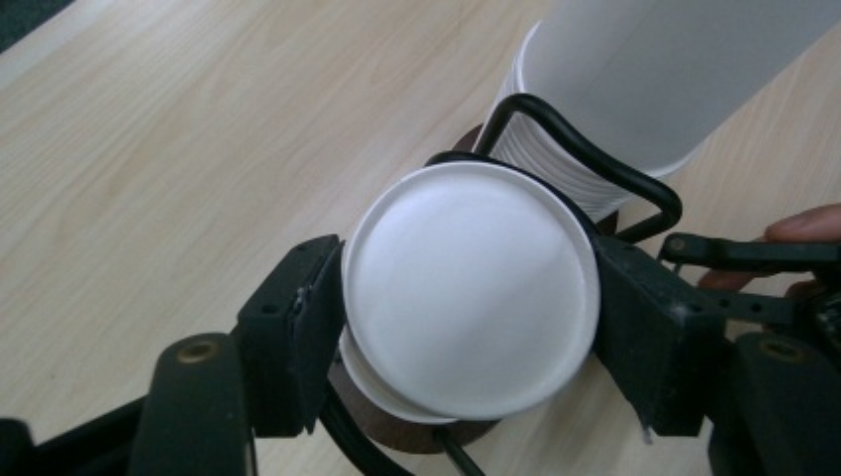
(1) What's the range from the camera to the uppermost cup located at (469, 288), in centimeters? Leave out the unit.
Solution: 8.8
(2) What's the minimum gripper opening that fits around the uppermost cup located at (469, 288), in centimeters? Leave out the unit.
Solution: 5.2
